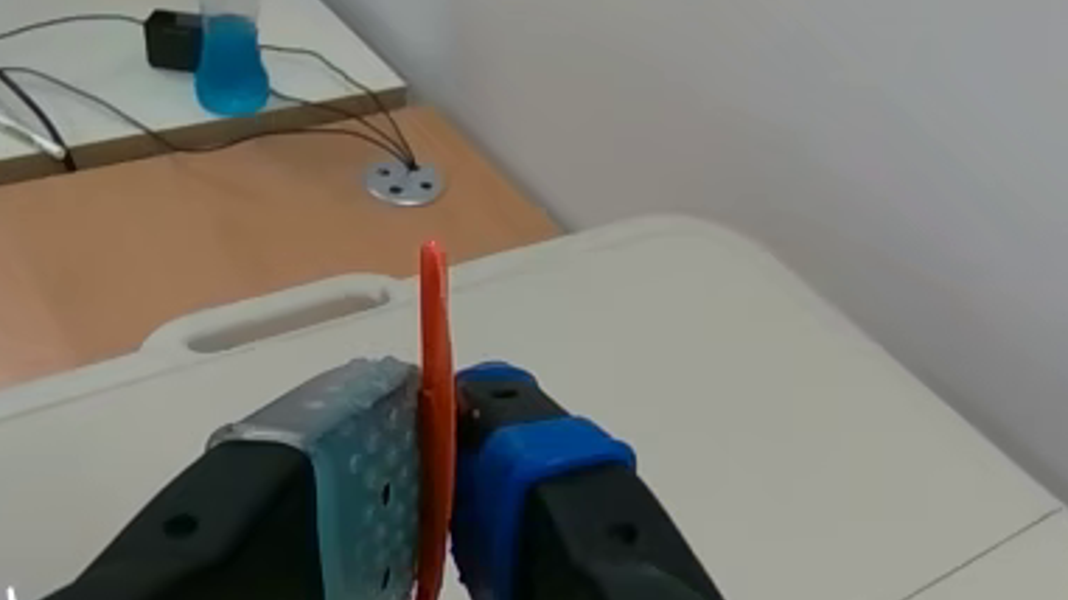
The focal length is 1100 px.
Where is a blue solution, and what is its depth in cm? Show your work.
Position in the image: (228, 79)
Edge pixels: (232, 18), (232, 116)
Span in the image = 116 - 18 = 98 px
True span ≈ 9.0 cm
Depth = focal length * true span / span in the image = 1100 * 9.0 / 98 = 101.0 cm
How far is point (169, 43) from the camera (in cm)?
106.3
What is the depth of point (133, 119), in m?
1.01
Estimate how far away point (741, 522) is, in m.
0.48
